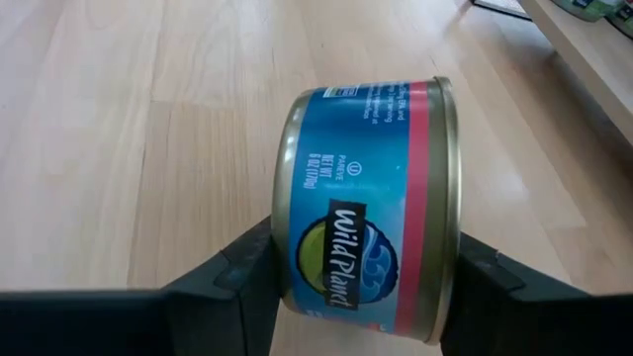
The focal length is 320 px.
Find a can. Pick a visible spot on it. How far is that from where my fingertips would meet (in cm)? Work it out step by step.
Where the fingertips would meet: pixel (346, 233), depth ≈ 10.9 cm
Can: pixel (366, 202), depth ≈ 7.6 cm
Forward = object depth − fingertip depth = 7.6 − 10.9 = -3.3 cm
Right of the fingertips ≈ 0.1 cm
Down from the fingertips ≈ -1.3 cm
Distance = √(forward² + right² + down²) = √((-3.3)² + 0.1² + (-1.3)²) = 3.5 cm
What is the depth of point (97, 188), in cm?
12.9
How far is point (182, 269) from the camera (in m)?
0.123
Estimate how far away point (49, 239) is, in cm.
11.4
